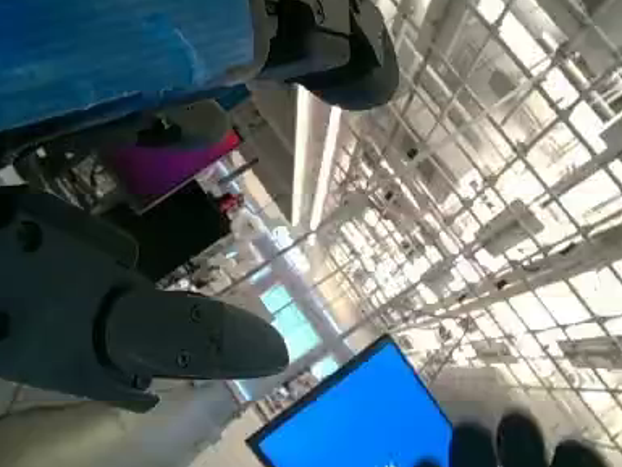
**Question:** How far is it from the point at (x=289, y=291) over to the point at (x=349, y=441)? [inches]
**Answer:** Roughly 154.9 in

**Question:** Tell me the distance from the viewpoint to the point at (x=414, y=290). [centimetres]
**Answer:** Roughly 559.5 cm

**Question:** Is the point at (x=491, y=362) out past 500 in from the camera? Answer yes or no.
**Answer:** No

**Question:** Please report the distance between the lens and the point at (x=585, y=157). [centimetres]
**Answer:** Roughly 376.9 cm

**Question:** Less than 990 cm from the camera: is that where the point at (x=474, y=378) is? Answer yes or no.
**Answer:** Yes

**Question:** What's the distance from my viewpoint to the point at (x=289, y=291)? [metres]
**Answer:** Roughly 5.079 m

